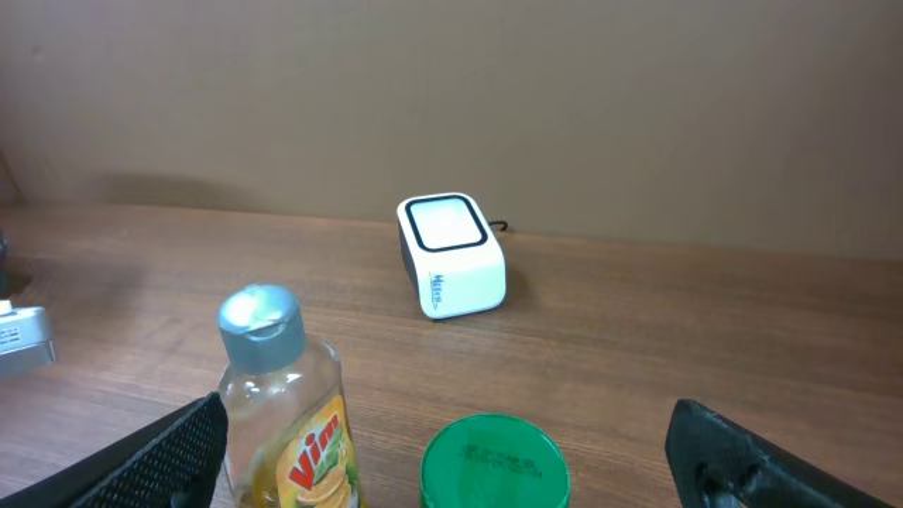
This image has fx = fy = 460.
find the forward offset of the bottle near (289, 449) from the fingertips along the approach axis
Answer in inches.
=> about 2.6 inches
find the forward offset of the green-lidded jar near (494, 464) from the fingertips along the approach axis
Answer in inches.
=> about 2.9 inches
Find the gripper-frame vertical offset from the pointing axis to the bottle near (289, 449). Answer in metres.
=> down 0.083 metres
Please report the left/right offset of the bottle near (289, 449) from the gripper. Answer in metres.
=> left 0.066 metres
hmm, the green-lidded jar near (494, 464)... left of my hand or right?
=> right
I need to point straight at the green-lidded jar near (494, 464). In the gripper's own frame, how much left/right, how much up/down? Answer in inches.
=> right 0.8 inches / down 3.9 inches
